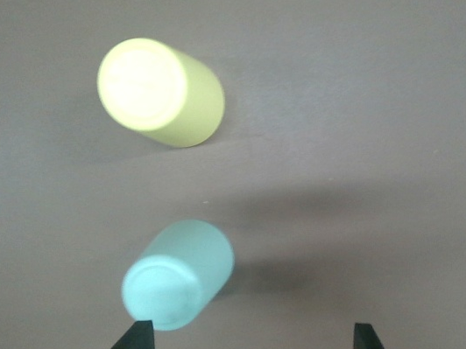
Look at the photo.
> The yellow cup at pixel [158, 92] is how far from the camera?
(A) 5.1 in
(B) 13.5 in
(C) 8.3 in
(C)
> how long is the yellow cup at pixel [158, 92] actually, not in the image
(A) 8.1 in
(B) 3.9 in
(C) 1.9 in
(B)
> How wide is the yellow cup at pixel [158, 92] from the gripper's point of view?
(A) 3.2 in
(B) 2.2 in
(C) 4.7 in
(B)
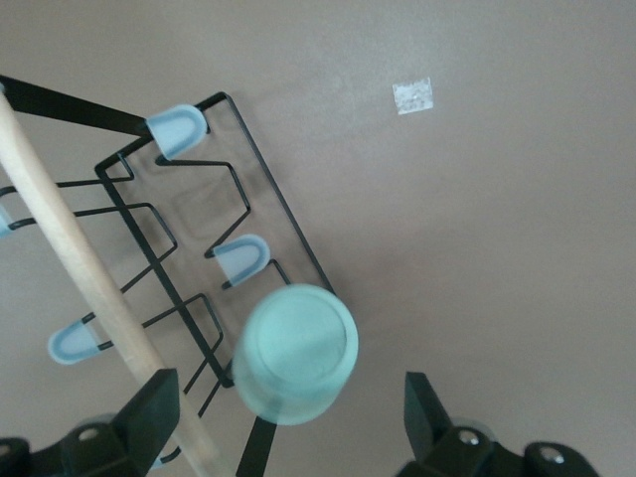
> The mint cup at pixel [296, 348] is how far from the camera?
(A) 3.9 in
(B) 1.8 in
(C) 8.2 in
(C)
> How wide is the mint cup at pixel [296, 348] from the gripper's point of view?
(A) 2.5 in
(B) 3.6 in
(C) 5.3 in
(A)
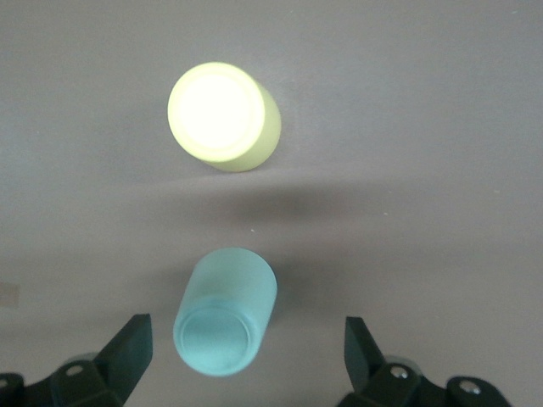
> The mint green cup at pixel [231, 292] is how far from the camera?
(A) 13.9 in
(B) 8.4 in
(B)
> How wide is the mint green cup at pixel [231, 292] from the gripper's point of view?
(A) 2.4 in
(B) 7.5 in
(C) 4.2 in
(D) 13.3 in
(A)
